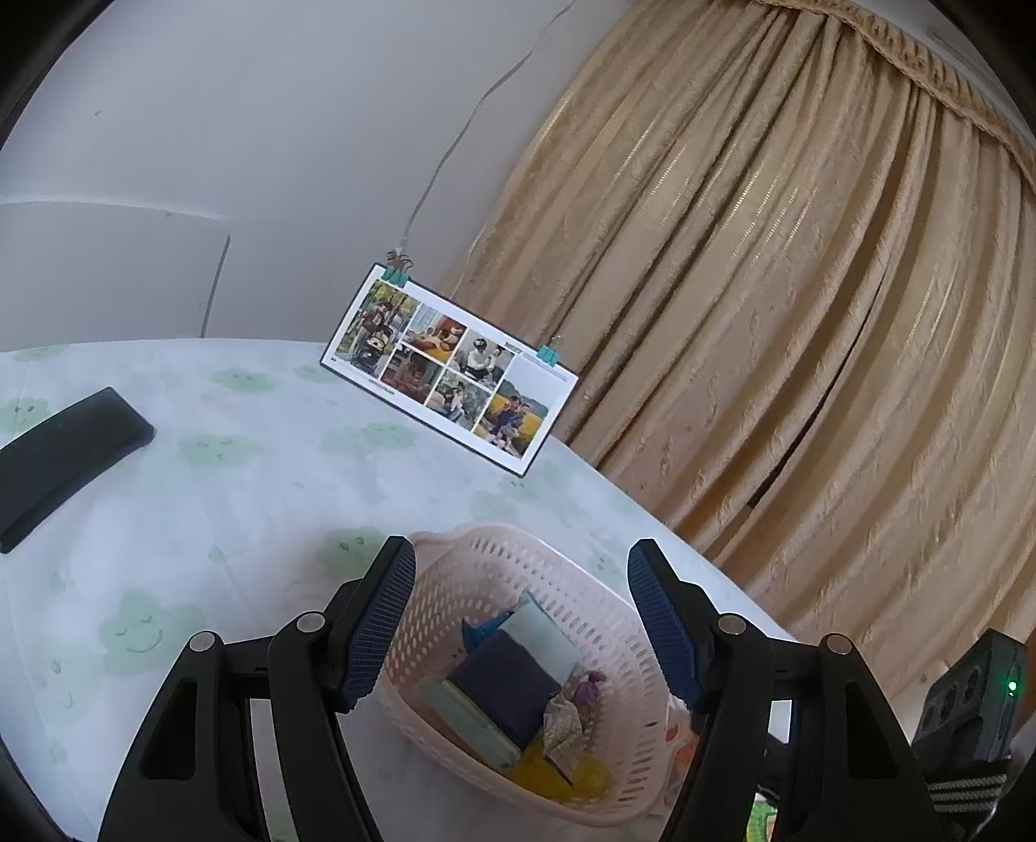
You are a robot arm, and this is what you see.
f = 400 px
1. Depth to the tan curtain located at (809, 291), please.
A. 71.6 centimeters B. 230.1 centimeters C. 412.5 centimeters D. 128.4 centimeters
A
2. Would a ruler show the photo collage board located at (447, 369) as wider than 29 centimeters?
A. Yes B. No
B
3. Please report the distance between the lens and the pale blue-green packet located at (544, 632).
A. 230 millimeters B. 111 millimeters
A
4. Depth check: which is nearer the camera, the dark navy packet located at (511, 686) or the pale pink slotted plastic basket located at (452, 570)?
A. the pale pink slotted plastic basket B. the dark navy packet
B
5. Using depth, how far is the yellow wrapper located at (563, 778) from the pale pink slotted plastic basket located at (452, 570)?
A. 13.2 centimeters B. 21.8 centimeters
A
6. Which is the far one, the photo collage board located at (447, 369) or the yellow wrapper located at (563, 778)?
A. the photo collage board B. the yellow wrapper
A
